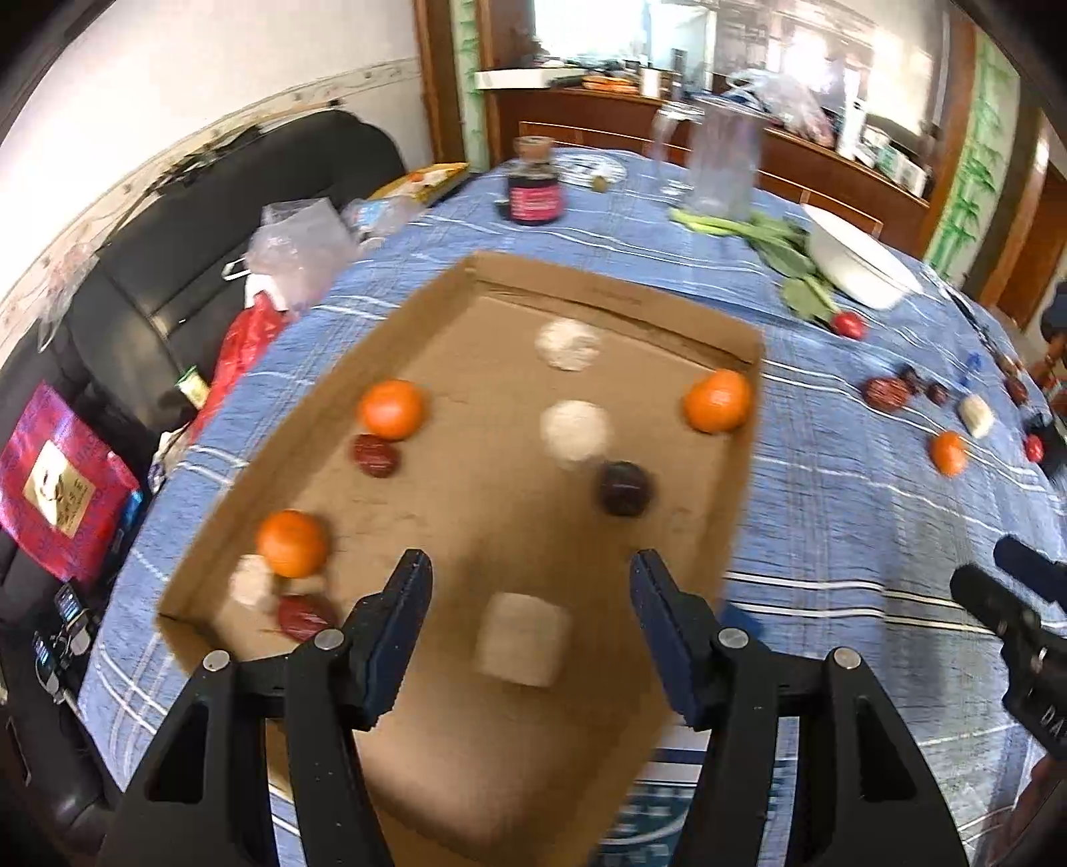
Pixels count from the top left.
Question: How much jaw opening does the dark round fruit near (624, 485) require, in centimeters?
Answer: 2.4 centimeters.

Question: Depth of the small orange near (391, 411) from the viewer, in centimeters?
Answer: 19.7 centimeters.

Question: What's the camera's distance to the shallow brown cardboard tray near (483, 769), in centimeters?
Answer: 12.3 centimeters.

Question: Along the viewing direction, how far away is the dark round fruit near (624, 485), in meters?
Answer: 0.174 meters.

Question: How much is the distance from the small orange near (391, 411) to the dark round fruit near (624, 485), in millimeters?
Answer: 119 millimeters.

